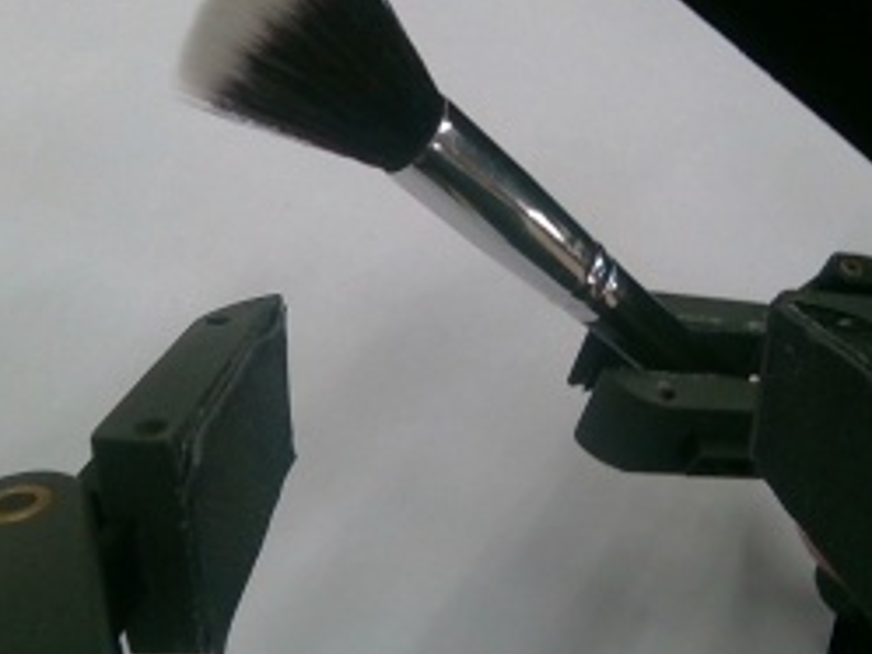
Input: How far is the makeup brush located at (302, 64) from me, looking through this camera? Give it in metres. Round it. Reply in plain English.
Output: The depth at the makeup brush located at (302, 64) is 0.09 m.
